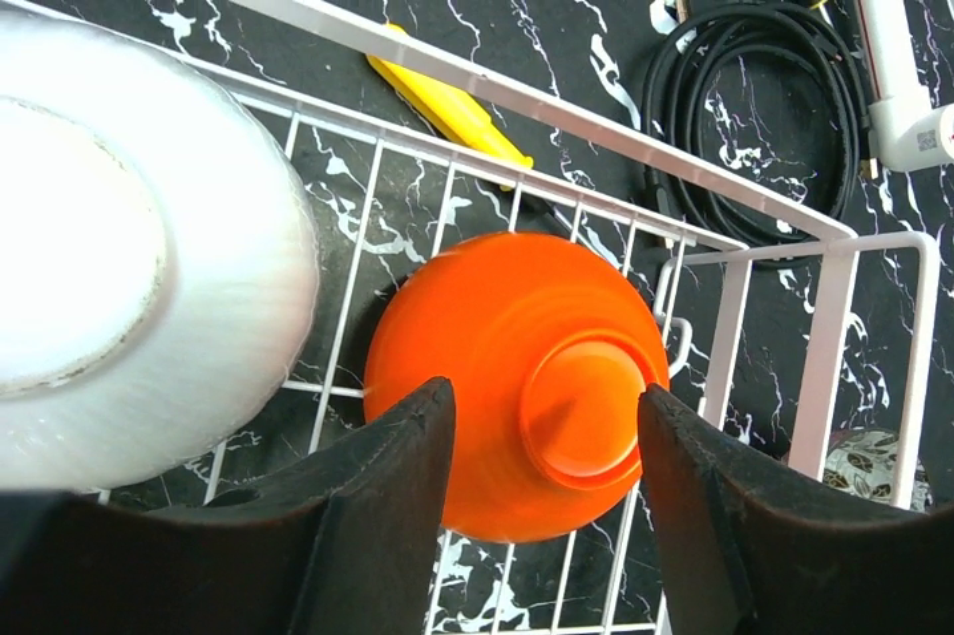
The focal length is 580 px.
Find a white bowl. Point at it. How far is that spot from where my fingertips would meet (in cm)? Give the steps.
Where the fingertips would meet: pixel (543, 393), depth ≈ 14.9 cm
White bowl: pixel (158, 245), depth ≈ 11.3 cm
Ahead = object depth − fingertip depth = 11.3 − 14.9 = -3.6 cm
Right of the fingertips ≈ -7.6 cm
Down from the fingertips ≈ -3.3 cm
Total distance = √(ahead² + right² + down²) = √((-3.6)² + (-7.6)² + (-3.3)²) = 9.0 cm
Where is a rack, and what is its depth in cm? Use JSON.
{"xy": [385, 140], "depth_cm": 19.7}
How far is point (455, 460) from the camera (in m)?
0.166
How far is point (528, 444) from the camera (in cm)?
16.0
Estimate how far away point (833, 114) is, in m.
0.343
